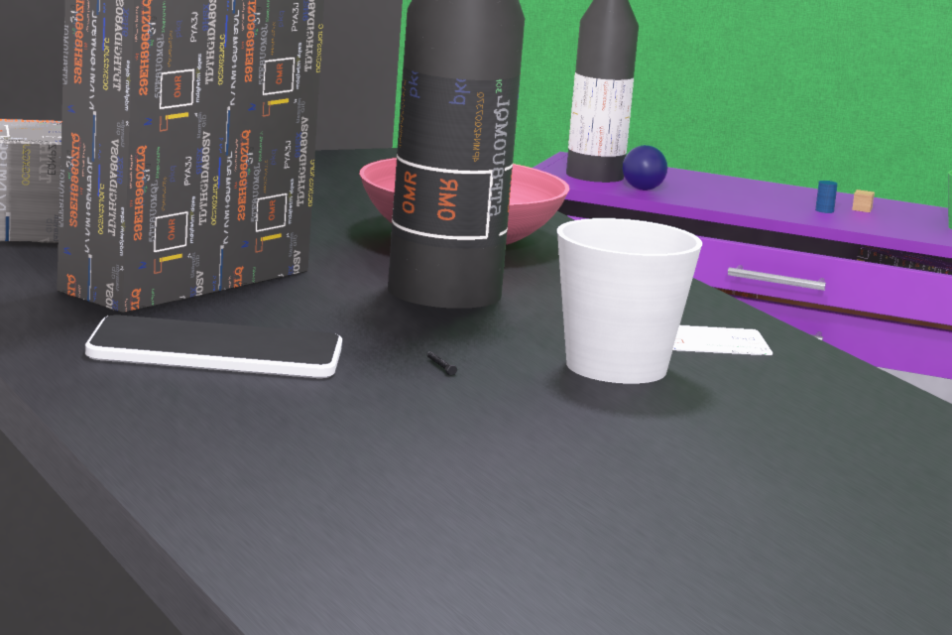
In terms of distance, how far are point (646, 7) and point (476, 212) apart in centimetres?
348.3

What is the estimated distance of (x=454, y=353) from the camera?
1378 mm

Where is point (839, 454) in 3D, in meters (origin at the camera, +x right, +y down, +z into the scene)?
(0.200, 0.076, 1.251)

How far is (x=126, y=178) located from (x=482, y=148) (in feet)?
0.748

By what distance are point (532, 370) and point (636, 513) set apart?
9.17 inches

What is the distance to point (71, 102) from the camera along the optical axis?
4.595 ft

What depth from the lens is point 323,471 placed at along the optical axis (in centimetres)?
116.1

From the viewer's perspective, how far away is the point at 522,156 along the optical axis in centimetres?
504.4

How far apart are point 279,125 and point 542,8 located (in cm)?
352.5

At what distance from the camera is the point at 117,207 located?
1.391 m

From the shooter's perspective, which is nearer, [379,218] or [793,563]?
[793,563]

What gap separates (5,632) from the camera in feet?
6.559

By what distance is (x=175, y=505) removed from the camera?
110.0 centimetres

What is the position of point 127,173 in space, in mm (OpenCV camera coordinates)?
(-212, -88, 1380)

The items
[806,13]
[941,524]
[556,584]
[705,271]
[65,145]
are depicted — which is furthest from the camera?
[806,13]

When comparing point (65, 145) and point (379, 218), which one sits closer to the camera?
point (65, 145)

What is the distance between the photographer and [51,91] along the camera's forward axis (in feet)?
6.166
